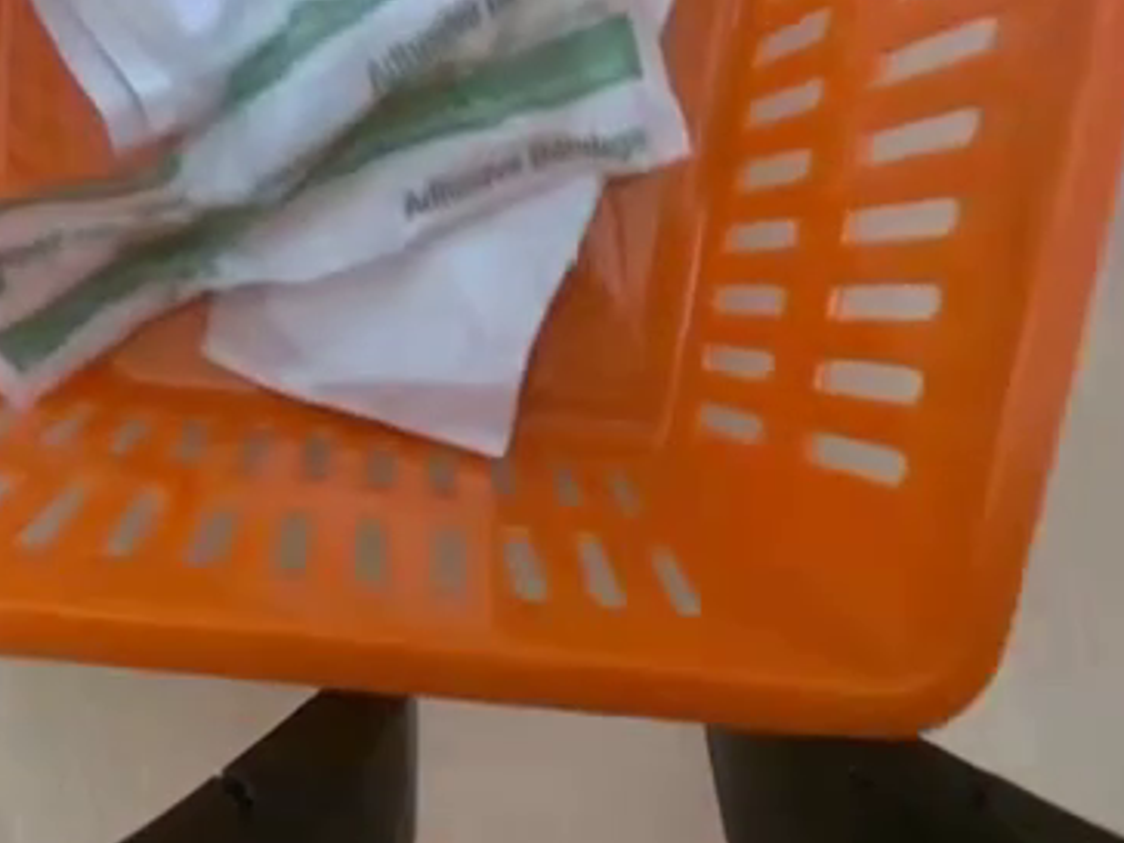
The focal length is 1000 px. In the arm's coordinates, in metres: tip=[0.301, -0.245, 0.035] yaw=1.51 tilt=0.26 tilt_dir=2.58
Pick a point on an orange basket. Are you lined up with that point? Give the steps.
Orange basket: pixel (801, 310)
Spot straight below the gripper: (499, 633)
Error right in the image ≈ 0.026 m
Error up in the image ≈ 0.042 m
Image right, in the arm's axes = (cos(yaw), sin(yaw)) = (cos(1.51), sin(1.51)) = (0.061, 0.998)
Image up, in the arm's axes = (-sin(yaw), cos(yaw)) = (-0.998, 0.061)
Move = error right × image right + error up × image up = 0.026 × (0.061, 0.998) + 0.042 × (-0.998, 0.061) = (-0.040, 0.029) m
New position = tip + move = (0.301, -0.245) + (-0.040, 0.029) = (0.261, -0.216) m
Length of the move = √((-0.040)² + 0.029²) = 0.049 m
Lined up (within 0.02 m)? 0.049 ≥ 0.02, so no
